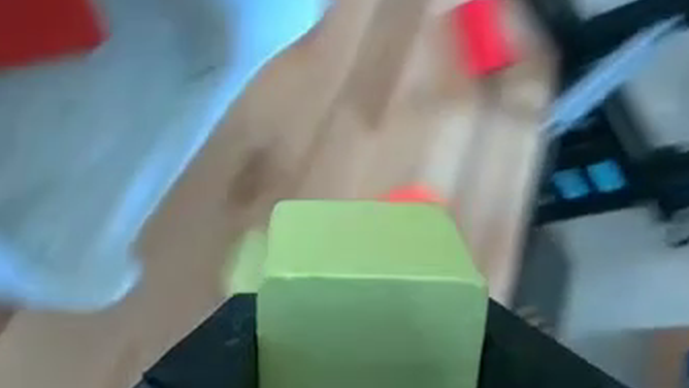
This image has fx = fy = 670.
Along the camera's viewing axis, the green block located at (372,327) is 3 inches out.
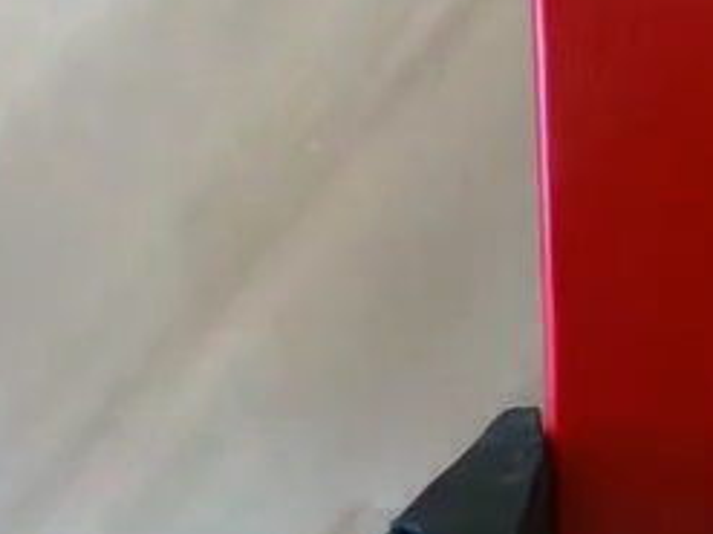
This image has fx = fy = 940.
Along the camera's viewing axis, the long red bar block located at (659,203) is 3 inches out.
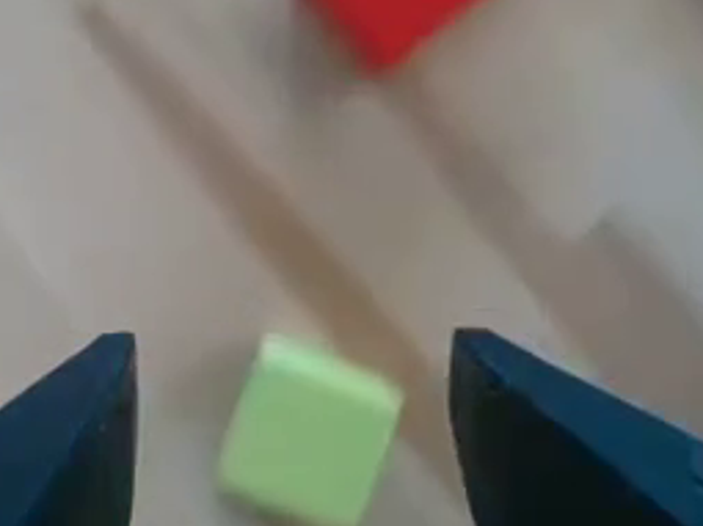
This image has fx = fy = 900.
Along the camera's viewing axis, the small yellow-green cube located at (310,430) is 7 inches out.
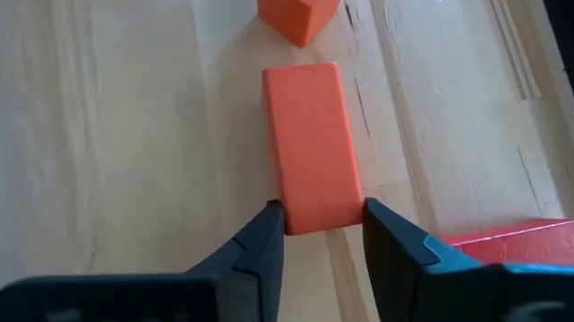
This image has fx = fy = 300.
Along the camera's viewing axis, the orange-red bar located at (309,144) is 4 inches out.
